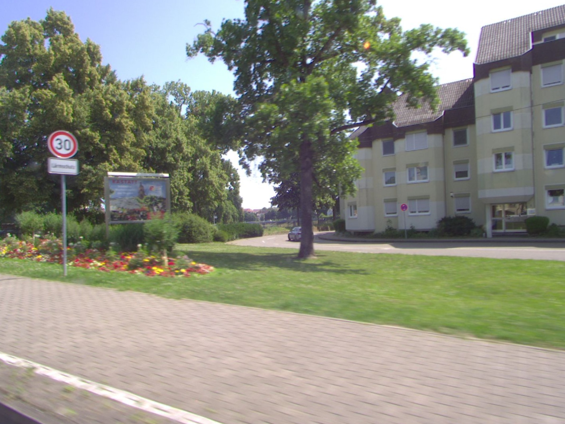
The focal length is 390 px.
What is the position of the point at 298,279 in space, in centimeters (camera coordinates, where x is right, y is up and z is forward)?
(38, -157, 940)

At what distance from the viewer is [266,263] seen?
14.8 meters

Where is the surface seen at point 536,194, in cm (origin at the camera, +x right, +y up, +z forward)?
(1781, 118, 2775)

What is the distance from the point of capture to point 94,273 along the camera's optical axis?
9062mm

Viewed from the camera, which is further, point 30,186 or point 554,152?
point 554,152

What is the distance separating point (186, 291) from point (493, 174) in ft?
89.5

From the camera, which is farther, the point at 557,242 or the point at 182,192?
the point at 182,192

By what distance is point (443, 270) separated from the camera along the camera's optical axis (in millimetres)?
12616

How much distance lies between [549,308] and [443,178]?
93.3ft

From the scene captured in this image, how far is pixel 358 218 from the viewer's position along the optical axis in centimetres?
3852

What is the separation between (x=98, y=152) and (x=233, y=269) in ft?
66.4

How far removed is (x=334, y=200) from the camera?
75.2 metres

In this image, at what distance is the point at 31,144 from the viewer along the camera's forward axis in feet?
97.1

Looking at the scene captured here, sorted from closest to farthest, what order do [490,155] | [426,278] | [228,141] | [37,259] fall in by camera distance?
[426,278] < [37,259] < [228,141] < [490,155]

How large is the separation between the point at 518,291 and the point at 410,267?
5105 millimetres

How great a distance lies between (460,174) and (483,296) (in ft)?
92.1

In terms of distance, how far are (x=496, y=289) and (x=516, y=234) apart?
2457cm

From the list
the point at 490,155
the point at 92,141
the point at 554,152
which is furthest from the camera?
the point at 554,152

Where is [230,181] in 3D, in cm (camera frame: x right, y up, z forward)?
(-694, 384, 5170)

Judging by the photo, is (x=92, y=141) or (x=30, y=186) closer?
(x=30, y=186)

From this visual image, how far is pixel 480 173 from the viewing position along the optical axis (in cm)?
2881

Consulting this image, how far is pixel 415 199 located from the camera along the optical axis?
111 feet

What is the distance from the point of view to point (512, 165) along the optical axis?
2762 cm
